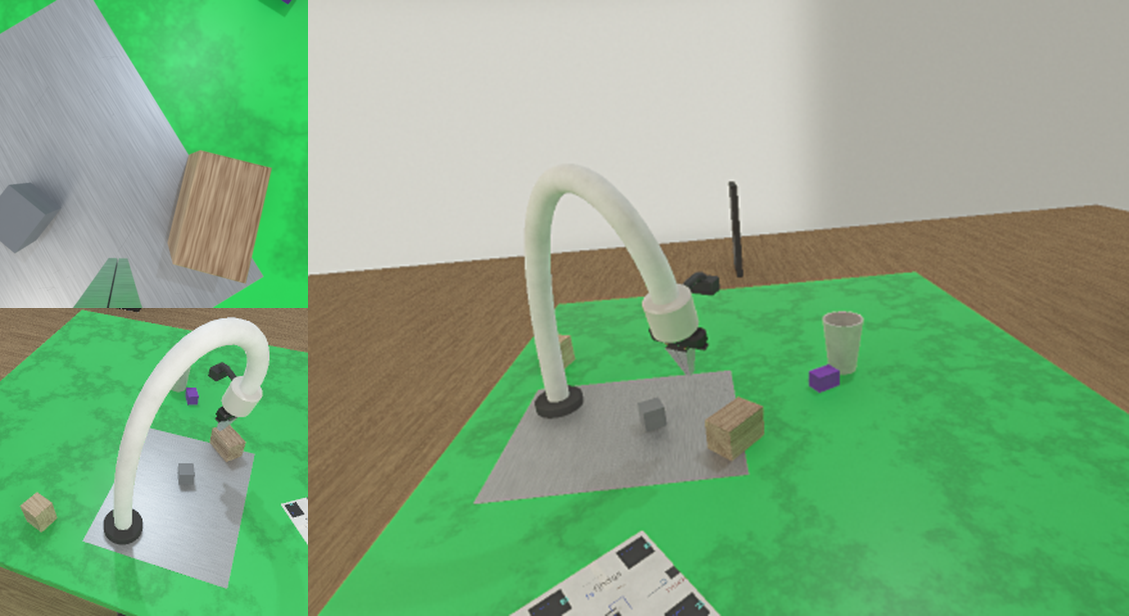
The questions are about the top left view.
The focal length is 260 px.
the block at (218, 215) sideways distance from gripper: 6.5 centimeters right
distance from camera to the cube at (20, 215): 20.4 centimeters
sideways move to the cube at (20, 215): 8.6 centimeters left
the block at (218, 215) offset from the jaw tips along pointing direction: 6.5 centimeters
